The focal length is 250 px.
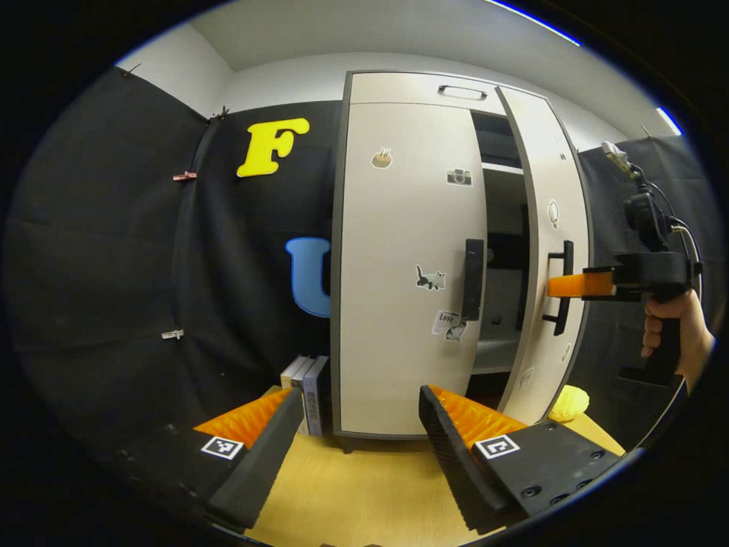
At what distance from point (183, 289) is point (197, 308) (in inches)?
3.89

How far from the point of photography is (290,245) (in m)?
0.800

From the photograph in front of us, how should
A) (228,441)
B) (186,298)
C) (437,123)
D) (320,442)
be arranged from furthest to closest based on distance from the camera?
(186,298) → (320,442) → (437,123) → (228,441)

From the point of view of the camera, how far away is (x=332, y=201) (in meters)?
0.784

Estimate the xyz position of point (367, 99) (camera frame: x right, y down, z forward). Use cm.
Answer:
(0.8, -39.9, 37.3)

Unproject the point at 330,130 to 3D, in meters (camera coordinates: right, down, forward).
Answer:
(-0.124, -0.615, 0.766)

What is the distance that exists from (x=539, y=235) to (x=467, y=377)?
303 mm

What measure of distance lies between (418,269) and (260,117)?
99.5 centimetres

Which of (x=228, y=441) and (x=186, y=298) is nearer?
(x=228, y=441)

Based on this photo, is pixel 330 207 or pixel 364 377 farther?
pixel 330 207

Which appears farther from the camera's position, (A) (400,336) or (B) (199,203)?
(B) (199,203)

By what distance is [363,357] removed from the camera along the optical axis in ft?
1.323

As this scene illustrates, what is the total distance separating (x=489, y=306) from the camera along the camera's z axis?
2.106 feet

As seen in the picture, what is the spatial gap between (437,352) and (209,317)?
2.674ft

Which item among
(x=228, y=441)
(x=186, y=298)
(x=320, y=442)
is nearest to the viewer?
(x=228, y=441)

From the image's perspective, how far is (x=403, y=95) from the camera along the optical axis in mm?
365

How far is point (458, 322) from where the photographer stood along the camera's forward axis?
0.377 m

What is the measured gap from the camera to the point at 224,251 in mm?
750

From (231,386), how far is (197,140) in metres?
1.191

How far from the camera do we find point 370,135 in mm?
375

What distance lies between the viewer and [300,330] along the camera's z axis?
815 millimetres

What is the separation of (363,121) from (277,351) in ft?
2.796

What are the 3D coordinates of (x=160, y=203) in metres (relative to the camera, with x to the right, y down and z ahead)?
(-0.695, -0.278, 0.580)
